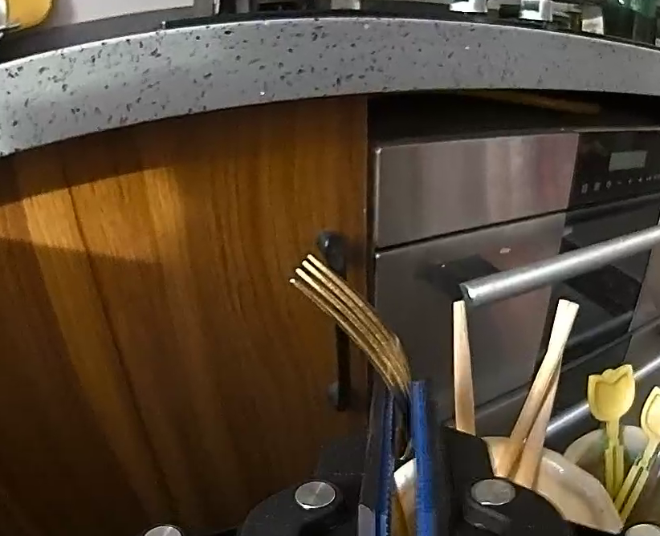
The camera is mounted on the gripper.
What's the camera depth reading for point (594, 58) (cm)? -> Approx. 31.3 cm
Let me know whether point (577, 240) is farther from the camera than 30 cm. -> Yes
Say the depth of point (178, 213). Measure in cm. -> Approx. 27.6 cm
